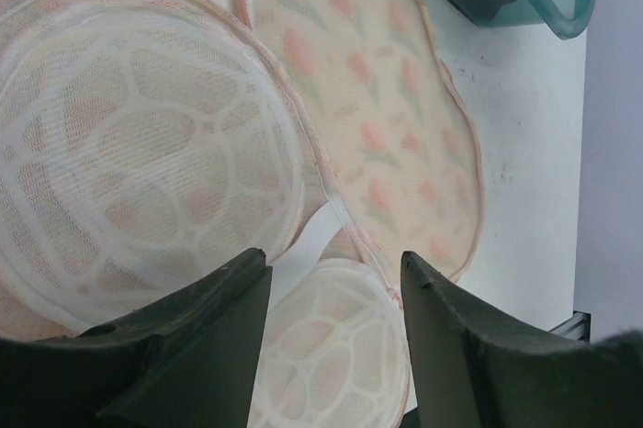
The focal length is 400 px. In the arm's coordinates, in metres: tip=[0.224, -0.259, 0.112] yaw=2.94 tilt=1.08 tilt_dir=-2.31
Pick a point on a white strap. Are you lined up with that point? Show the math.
White strap: at (295, 263)
Where the gripper would land if lowered vertically: (210, 238)
Error right in the picture ≈ 0.051 m
Error up in the picture ≈ -0.018 m
Picture right, in the arm's axes = (cos(yaw), sin(yaw)) = (cos(2.94), sin(2.94)) = (-0.980, 0.200)
Picture up, in the arm's axes = (-sin(yaw), cos(yaw)) = (-0.200, -0.980)
Move = error right * picture right + error up * picture up = 0.051 * (-0.980, 0.200) + (-0.018) * (-0.200, -0.980) = (-0.046, 0.028) m
Target = tip + move = (0.224, -0.259) + (-0.046, 0.028) = (0.178, -0.231) m
Length of the move = sqrt((-0.046)^2 + 0.028^2) = 0.054 m
Lined up (within 0.02 m)? 0.054 >= 0.02, so no
